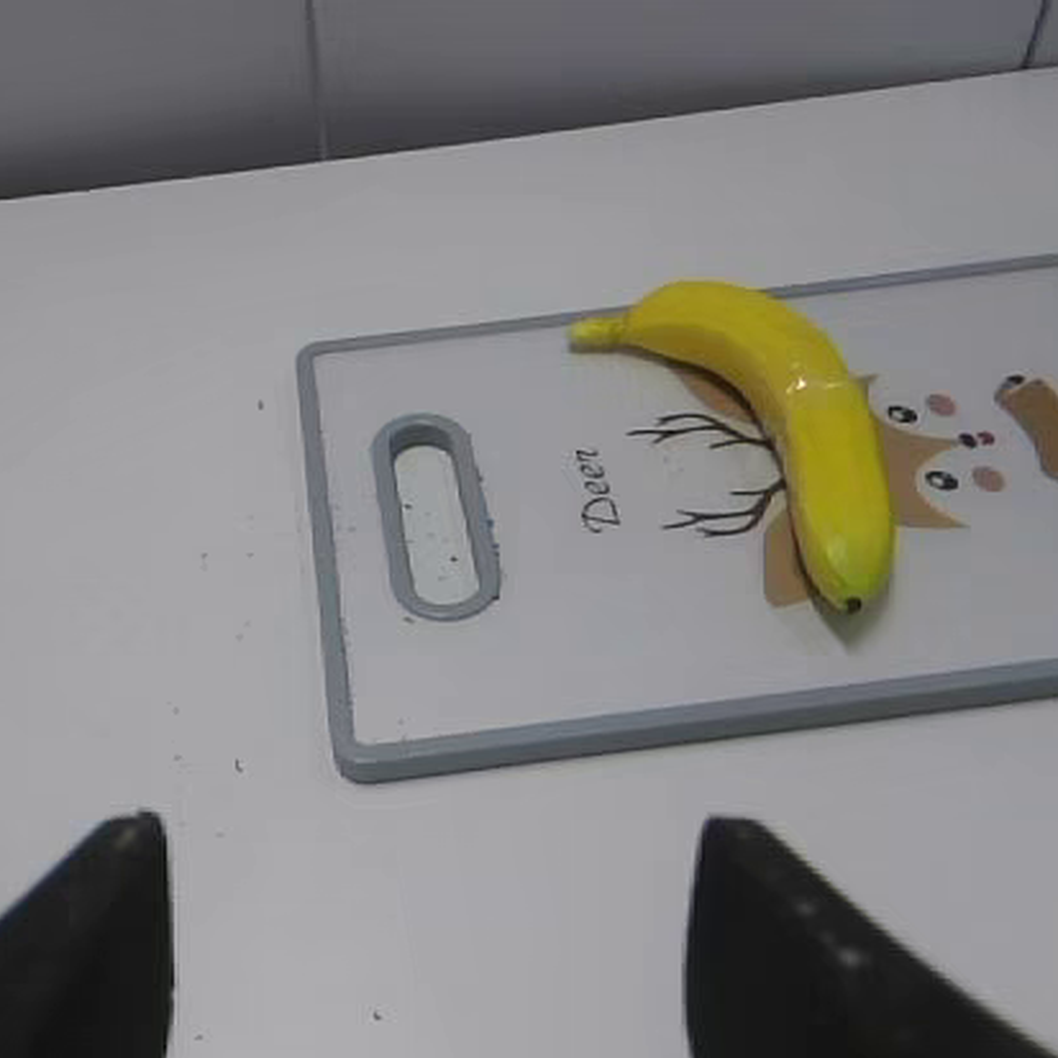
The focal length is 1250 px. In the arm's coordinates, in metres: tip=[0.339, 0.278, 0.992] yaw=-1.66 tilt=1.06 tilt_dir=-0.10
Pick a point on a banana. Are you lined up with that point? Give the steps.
Banana: pixel (741, 334)
Where the gripper would land if lowered vertically: below the image
Gap right in the image ~ 0.132 m
Gap up in the image ~ 0.350 m
Image right, in the arm's axes = (cos(yaw), sin(yaw)) = (cos(-1.66), sin(-1.66)) = (-0.089, -0.996)
Image up, in the arm's axes = (-sin(yaw), cos(yaw)) = (0.996, -0.089)
Move = gap right * image right + gap up * image up = 0.132 * (-0.089, -0.996) + 0.350 * (0.996, -0.089) = (0.337, -0.163) m
Target = tip + move = (0.339, 0.278) + (0.337, -0.163) = (0.676, 0.115) m
Length of the move = sqrt(0.337**2 + (-0.163)**2) = 0.374 m
Lined up (within 0.02 m)? 0.374 >= 0.02, so no
